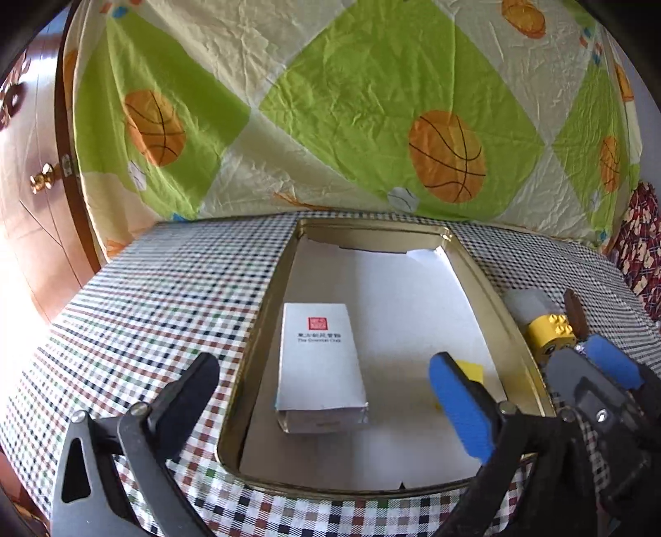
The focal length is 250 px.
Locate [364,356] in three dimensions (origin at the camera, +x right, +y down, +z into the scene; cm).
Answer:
(3.4, 5.9, 19.5)

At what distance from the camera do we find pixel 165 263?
0.324m

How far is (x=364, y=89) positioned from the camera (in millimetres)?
291

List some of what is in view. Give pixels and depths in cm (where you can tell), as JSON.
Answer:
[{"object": "wooden cabinet", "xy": [29, 198]}, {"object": "basketball-print sheet", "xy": [331, 103], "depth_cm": 30.8}, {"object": "red seal", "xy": [318, 324], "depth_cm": 14.4}, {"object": "gold metal tray", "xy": [479, 283], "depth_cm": 21.6}]

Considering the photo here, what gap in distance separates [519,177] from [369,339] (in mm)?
440

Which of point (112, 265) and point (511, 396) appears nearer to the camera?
point (511, 396)

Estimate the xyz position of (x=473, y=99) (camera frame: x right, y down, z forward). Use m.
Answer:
(0.246, -0.300, 0.277)

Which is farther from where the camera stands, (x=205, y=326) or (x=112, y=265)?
(x=112, y=265)

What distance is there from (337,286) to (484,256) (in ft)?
0.850

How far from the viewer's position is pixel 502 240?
39.4 cm

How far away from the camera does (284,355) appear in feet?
0.400

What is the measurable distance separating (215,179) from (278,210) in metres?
0.130

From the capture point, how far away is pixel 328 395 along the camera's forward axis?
0.343ft

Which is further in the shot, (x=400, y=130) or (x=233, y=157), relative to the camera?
(x=233, y=157)

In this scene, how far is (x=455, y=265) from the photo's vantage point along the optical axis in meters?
0.271

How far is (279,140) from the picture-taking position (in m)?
0.362

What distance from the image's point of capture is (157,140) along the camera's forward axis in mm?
323

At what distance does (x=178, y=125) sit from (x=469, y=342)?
51.7cm
